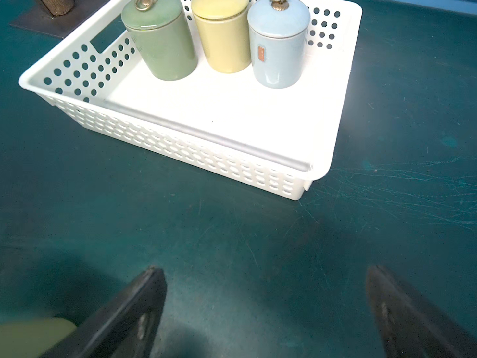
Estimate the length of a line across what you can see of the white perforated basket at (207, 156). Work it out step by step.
Real size ≈ 34.6 cm
Opposite edges: (56, 45), (342, 105)
Size in the image = √((342 - 56)² + (105 - 45)²) = 292 px
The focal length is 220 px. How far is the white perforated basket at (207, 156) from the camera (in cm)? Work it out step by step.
Distance from the camera = focal length × real size / size in the image = 220 × 34.6 / 292 = 26.1 cm
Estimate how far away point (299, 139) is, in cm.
29.8
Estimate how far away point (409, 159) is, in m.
0.281
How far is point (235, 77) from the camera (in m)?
0.354
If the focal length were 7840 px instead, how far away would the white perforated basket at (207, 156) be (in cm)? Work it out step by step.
Distance from the camera = focal length × real size / size in the image = 7840 × 34.6 / 292 = 929.0 cm
